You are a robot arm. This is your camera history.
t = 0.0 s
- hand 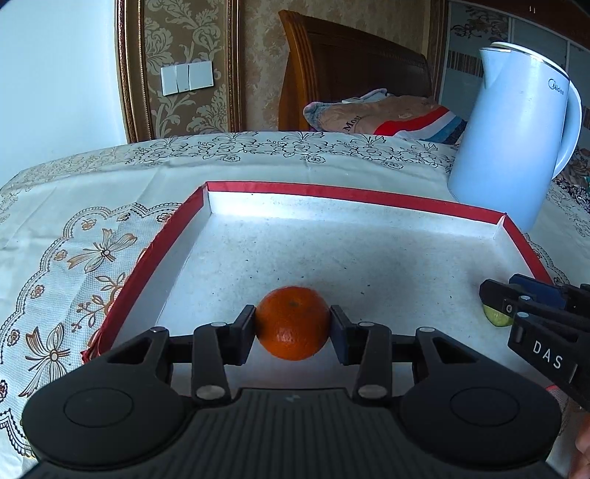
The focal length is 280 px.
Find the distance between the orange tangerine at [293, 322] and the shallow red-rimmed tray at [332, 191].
They're about 15.1 cm apart.
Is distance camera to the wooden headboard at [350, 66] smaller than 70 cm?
Nope
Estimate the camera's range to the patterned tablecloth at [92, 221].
26.1 cm or so.
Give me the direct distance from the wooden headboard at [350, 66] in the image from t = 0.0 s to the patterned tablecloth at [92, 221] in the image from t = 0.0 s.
I'd say 132.3 cm.
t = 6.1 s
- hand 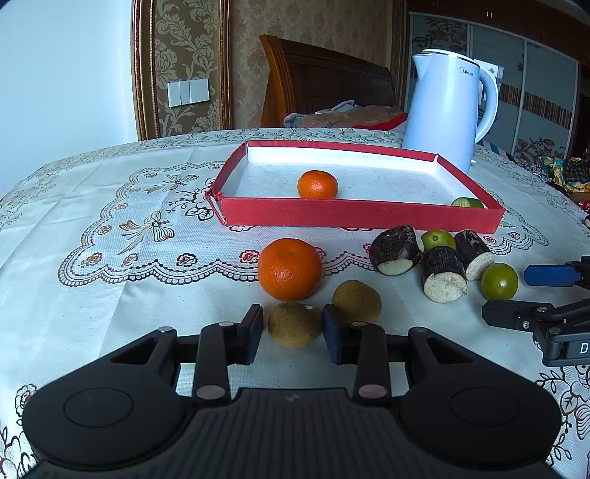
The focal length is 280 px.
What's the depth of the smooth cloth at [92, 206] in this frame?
The smooth cloth at [92, 206] sits about 29.6 cm away.
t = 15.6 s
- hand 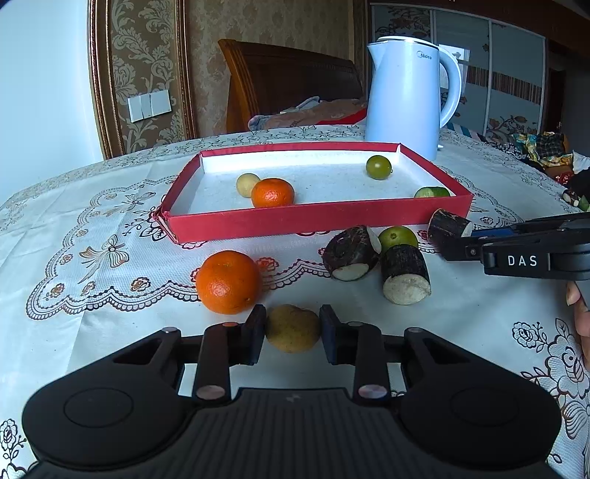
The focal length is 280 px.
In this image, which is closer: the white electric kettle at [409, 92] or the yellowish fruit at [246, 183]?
The yellowish fruit sits closer.
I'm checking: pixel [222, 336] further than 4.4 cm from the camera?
Yep
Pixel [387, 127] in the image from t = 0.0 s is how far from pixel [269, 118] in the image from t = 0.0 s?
approx 49.2 cm
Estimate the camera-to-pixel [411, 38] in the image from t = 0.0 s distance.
165.8 cm, roughly.
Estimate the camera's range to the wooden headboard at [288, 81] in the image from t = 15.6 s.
About 139.2 cm.
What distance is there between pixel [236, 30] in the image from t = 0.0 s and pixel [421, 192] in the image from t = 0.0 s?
It comes to 83.5 cm.
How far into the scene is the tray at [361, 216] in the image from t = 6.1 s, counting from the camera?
Its depth is about 25.3 cm.
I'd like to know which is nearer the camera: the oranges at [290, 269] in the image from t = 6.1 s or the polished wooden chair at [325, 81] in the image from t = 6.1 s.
The oranges is nearer.
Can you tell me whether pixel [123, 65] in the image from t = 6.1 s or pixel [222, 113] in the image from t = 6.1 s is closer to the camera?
Pixel [123, 65] in the image from t = 6.1 s, it seems.
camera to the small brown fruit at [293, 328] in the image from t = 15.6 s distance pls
13.5 cm, roughly.
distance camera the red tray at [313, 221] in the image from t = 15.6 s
It's 24.8 cm away.
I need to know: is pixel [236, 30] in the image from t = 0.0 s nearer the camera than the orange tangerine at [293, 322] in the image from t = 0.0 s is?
Nope
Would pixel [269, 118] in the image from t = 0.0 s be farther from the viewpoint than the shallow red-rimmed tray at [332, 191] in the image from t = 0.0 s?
Yep
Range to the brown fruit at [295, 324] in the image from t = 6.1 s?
14.2 cm from the camera.
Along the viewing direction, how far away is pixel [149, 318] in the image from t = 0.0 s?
About 16.4 cm from the camera.
